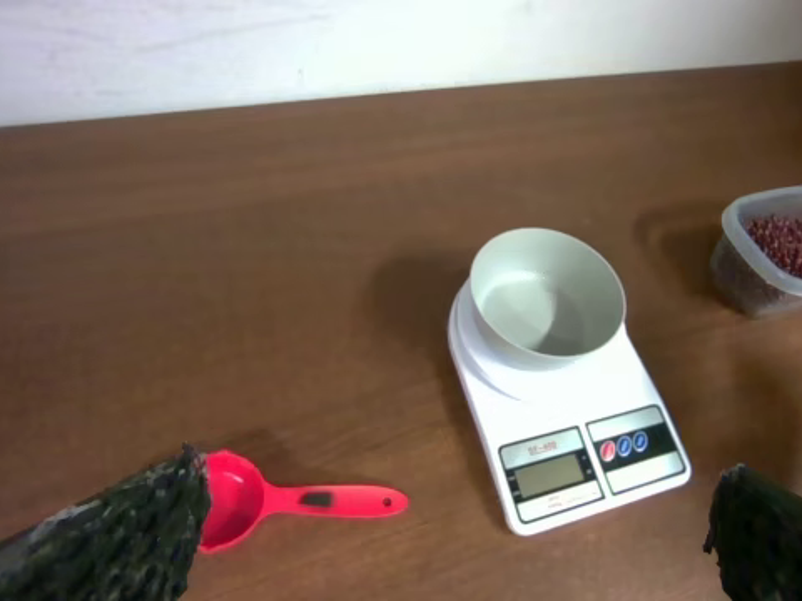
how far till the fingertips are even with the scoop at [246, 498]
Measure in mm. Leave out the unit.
188

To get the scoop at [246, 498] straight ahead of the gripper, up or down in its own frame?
down

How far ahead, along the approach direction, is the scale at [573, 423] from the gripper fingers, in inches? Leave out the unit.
10.3

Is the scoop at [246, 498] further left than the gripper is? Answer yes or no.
Yes.

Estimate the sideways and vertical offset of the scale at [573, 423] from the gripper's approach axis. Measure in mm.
81 to the right, 194 down

